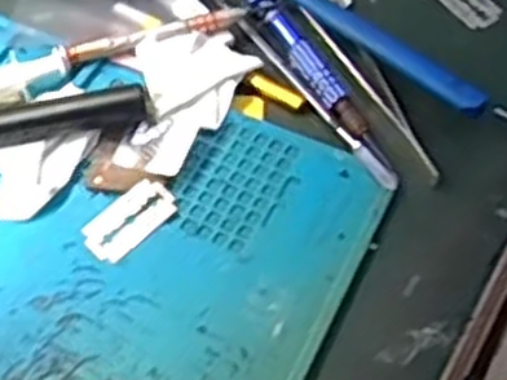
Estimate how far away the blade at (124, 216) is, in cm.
44.5
